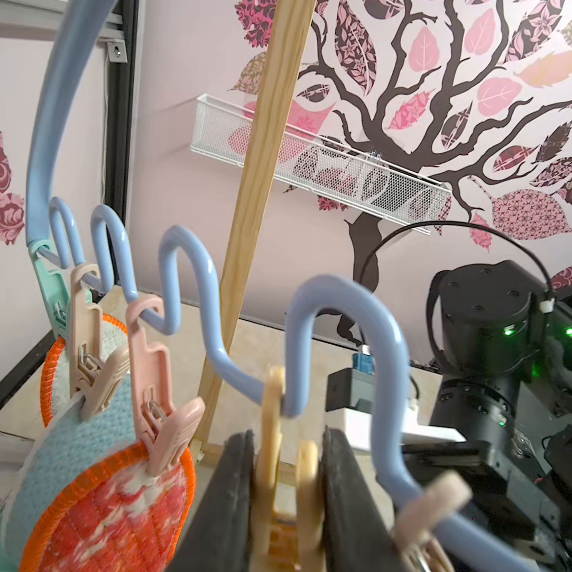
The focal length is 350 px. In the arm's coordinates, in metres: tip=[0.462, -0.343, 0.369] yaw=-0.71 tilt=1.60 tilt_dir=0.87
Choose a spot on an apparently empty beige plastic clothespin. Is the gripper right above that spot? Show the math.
Apparently empty beige plastic clothespin: at (276, 415)
Going straight down, the gripper lands at: (281, 453)
Offset right in the image ≈ -0.006 m
Offset up in the image ≈ -0.007 m, after correcting for the viewing angle (in raw pixels, the point is above the landing spot)
Image right, in the arm's axes = (cos(yaw), sin(yaw)) = (cos(-0.71), sin(-0.71)) = (0.758, -0.652)
Image up, in the arm's axes = (-sin(yaw), cos(yaw)) = (0.652, 0.758)
Move = offset right × image right + offset up × image up = -0.006 × (0.758, -0.652) + (-0.007) × (0.652, 0.758) = (-0.009, -0.001) m
Target = tip + move = (0.462, -0.343) + (-0.009, -0.001) = (0.453, -0.344) m
Distance to move = √((-0.009)² + (-0.001)²) = 0.009 m
Lined up (within 0.02 m)? 0.009 < 0.02, so yes
